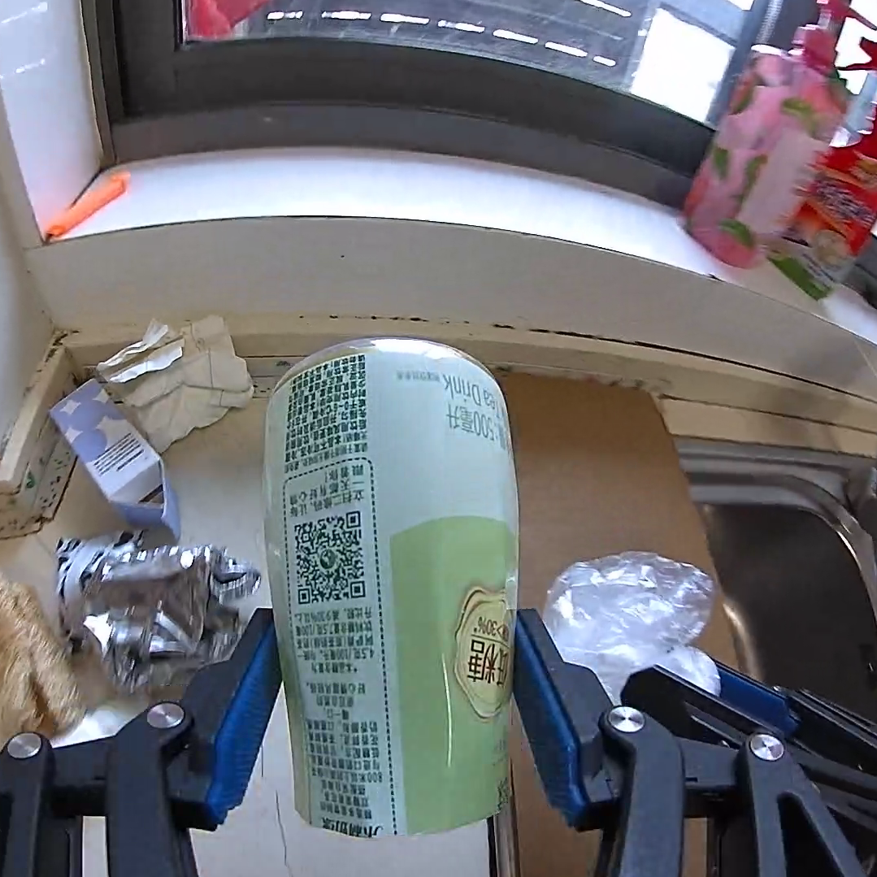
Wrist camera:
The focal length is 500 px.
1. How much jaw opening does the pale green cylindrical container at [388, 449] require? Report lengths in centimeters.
4.9
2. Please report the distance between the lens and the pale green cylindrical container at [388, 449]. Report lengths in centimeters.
9.2
